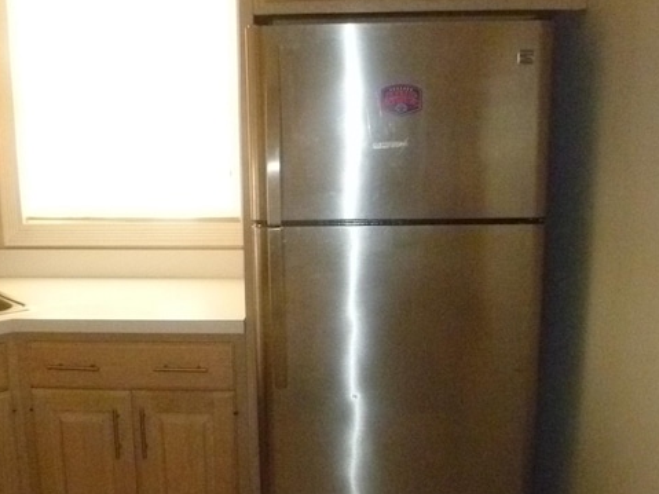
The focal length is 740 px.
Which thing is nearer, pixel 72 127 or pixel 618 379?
pixel 618 379

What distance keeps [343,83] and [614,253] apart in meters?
0.72

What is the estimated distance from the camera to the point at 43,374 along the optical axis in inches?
79.1

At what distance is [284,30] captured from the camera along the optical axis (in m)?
1.70

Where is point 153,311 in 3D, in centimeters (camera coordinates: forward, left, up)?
(204, 50, -18)

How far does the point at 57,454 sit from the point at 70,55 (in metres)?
1.31

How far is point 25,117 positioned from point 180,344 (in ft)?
3.59

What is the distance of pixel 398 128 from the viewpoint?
1.74 meters

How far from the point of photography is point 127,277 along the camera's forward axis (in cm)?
254

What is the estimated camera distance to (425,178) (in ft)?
5.79

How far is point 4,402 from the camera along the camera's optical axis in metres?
2.00

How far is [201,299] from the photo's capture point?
2.20 meters

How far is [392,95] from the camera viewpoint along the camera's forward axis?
1.73m

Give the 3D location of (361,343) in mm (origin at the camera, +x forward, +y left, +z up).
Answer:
(1827, -78, -240)

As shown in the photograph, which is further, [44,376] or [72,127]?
[72,127]

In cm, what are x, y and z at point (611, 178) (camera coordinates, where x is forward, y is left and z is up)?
(170, -64, 15)

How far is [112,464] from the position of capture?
2.04 meters

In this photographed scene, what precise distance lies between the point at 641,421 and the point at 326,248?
0.78 metres

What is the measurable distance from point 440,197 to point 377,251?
7.8 inches

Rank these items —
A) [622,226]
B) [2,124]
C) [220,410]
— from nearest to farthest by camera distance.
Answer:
[622,226] → [220,410] → [2,124]

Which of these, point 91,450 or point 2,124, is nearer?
point 91,450

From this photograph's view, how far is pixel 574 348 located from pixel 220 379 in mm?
937

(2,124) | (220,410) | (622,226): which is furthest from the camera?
(2,124)
